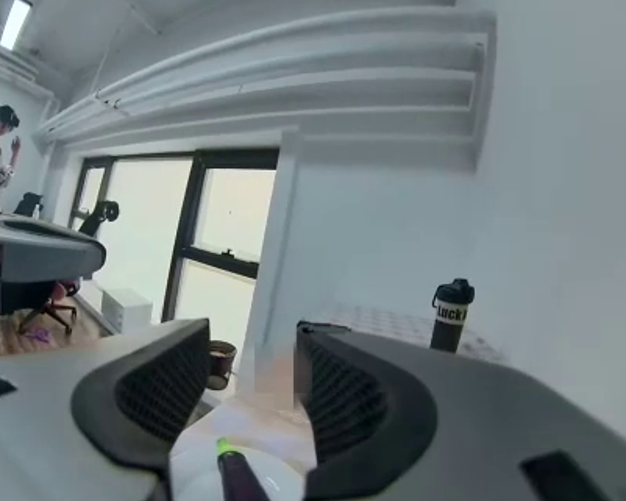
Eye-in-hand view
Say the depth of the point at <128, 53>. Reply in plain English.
Measured from the camera, the point at <128, 53> is 162.3 centimetres away.
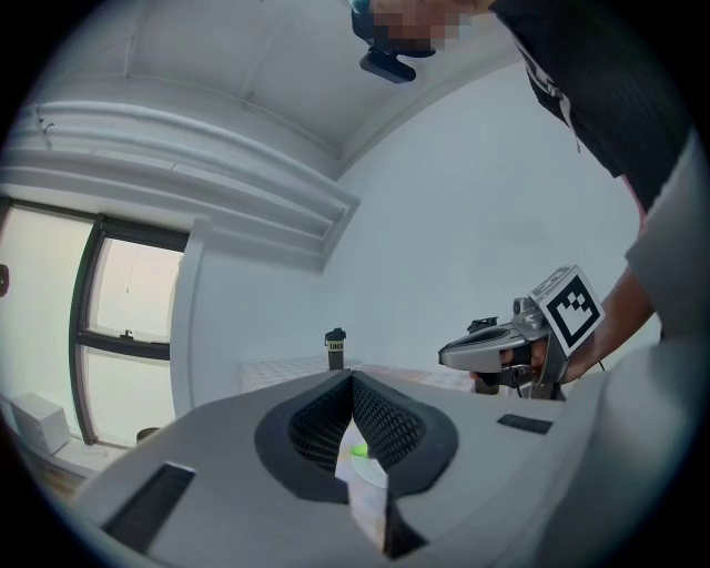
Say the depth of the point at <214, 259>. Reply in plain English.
Measured from the camera, the point at <214, 259> is 90.1 centimetres away.
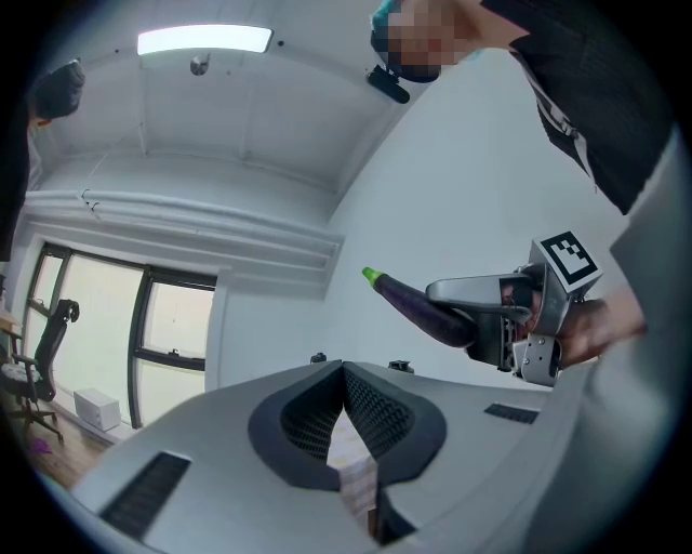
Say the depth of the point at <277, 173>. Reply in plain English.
Measured from the camera, the point at <277, 173> is 178.8 centimetres away.
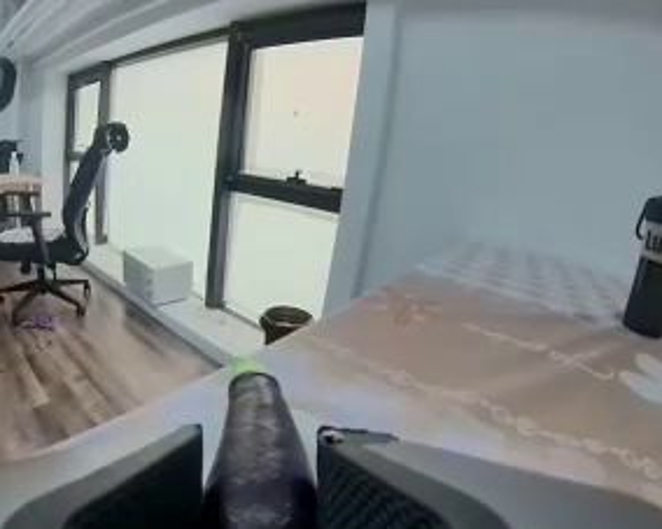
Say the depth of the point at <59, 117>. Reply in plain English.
Measured from the camera, the point at <59, 117> is 292.3 centimetres away.
